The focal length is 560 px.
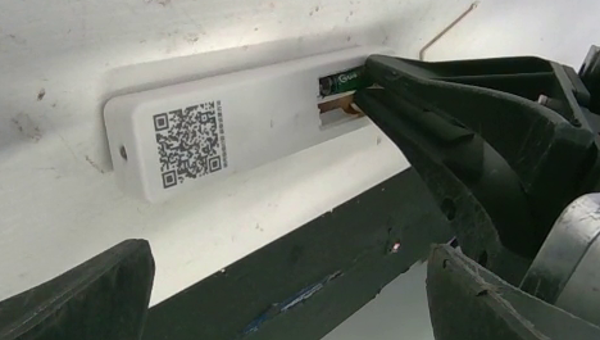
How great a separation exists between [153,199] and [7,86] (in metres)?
0.06

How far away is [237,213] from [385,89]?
0.09m

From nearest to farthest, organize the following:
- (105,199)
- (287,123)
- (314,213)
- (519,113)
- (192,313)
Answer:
1. (519,113)
2. (105,199)
3. (287,123)
4. (192,313)
5. (314,213)

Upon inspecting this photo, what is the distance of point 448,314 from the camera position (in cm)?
12.6

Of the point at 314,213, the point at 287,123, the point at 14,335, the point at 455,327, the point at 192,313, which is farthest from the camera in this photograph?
the point at 314,213

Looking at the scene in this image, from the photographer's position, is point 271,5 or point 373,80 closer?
point 271,5

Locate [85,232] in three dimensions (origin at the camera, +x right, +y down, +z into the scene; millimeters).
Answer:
(-81, 24, 209)

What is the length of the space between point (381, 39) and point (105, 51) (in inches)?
6.27

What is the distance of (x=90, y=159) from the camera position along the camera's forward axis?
19.5cm

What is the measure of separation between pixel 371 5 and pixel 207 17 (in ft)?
0.33

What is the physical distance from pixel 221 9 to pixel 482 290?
0.15 meters

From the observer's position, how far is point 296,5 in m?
0.23

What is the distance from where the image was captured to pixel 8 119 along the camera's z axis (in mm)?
167

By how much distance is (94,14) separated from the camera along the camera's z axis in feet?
0.56

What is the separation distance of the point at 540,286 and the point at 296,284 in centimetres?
23.9

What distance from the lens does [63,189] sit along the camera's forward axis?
0.19 m

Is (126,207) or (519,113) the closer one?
(519,113)

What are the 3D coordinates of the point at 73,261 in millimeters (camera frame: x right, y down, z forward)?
(-86, 35, 211)

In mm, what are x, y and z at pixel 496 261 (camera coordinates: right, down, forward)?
(64, 29, 177)

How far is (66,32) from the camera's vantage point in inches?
6.60

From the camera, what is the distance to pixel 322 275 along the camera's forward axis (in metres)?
0.38

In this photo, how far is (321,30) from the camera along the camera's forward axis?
256mm
